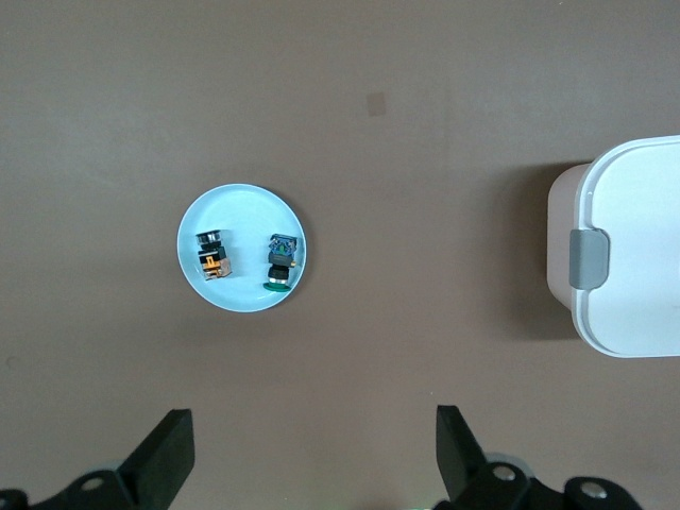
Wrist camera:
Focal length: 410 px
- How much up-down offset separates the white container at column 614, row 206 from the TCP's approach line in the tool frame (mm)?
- Up 94 millimeters
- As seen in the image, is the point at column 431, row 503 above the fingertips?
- No
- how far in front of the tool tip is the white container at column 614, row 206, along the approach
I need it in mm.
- ~266 millimeters
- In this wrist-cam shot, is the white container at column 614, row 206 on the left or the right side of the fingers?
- Right
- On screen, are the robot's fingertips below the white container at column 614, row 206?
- Yes
